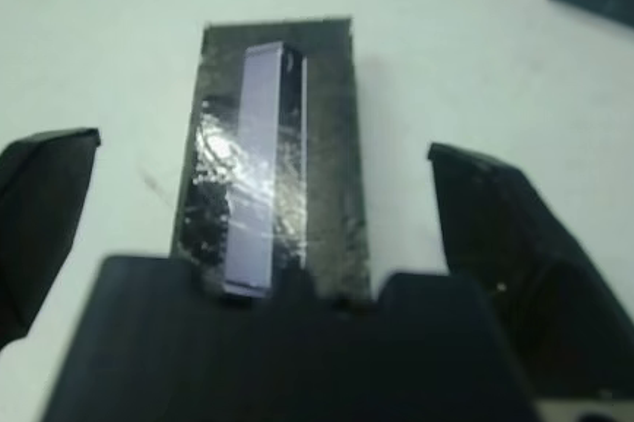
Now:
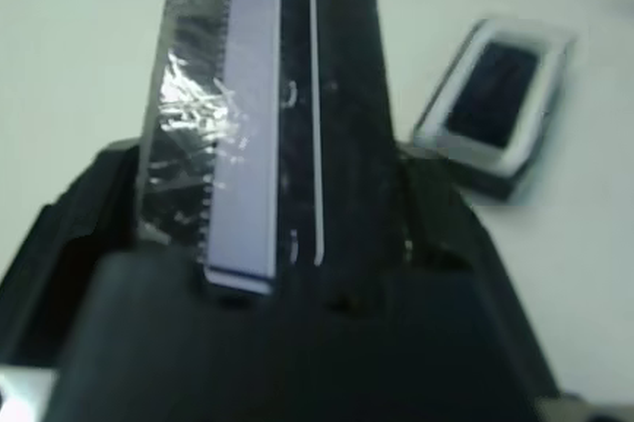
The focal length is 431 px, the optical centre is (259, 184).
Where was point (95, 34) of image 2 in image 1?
out of view
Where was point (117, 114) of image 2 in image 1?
out of view
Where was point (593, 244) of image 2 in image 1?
out of view
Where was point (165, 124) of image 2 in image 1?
moved
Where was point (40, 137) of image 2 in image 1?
out of view
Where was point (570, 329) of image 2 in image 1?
out of view
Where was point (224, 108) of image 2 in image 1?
moved
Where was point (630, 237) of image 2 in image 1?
out of view
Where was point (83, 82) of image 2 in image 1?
out of view
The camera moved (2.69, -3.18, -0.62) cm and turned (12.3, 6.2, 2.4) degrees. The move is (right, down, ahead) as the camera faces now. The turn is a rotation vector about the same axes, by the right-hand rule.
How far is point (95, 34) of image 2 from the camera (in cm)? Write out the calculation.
In image 1: out of view, so can't triangulate
Estimated depth ~ 30.0 cm
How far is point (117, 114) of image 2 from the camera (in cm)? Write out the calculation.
In image 1: out of view, so can't triangulate
Estimated depth ~ 24.5 cm
